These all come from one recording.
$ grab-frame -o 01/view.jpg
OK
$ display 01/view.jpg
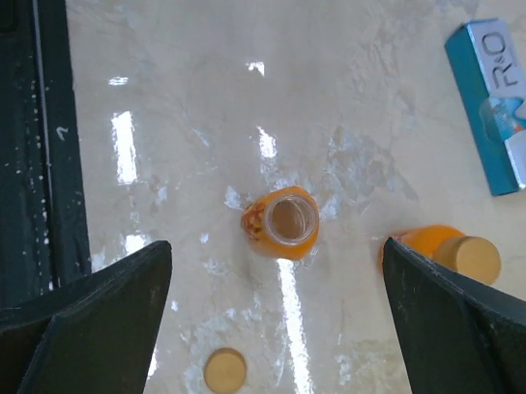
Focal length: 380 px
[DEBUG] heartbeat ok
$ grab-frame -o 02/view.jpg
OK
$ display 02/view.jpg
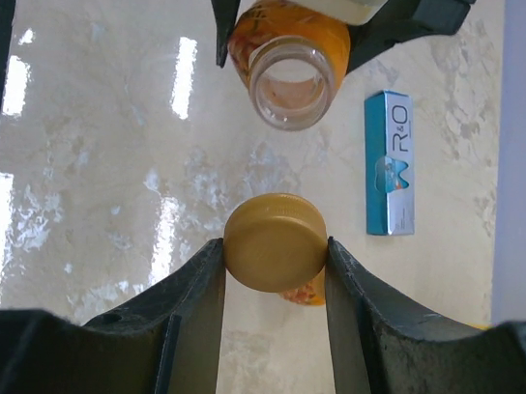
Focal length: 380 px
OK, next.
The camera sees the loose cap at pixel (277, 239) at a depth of 136 mm.
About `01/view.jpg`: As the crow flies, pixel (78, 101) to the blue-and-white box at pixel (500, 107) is 431 mm.
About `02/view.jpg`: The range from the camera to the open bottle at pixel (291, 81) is 172 mm.
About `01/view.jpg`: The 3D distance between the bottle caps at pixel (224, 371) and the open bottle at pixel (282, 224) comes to 165 mm.
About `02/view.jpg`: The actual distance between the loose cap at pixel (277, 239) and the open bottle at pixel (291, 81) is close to 76 mm.
